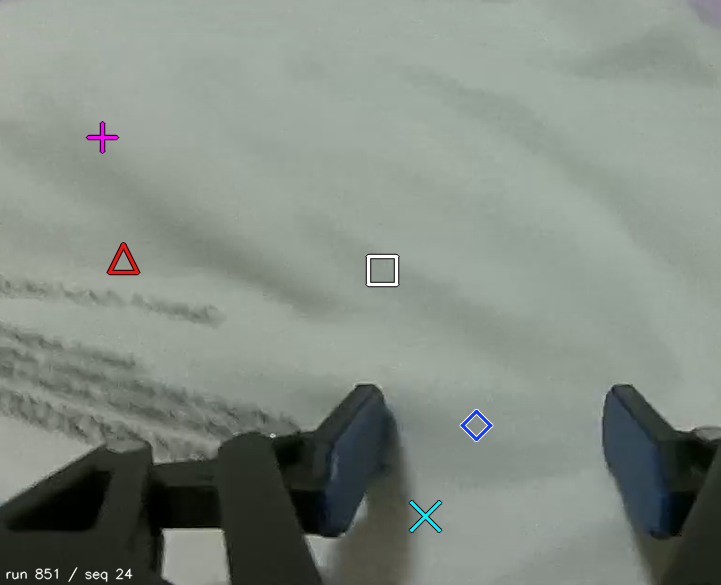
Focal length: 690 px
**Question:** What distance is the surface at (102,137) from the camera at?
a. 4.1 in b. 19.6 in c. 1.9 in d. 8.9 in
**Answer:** d

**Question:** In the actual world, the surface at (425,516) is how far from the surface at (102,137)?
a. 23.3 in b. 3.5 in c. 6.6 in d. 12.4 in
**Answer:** c

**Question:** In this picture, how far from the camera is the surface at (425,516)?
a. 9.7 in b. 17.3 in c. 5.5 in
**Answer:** c

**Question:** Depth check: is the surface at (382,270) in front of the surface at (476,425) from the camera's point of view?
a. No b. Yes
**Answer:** a

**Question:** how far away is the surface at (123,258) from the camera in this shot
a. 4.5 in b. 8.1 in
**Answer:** b

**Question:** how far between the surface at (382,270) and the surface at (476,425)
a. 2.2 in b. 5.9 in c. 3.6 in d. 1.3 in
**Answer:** a

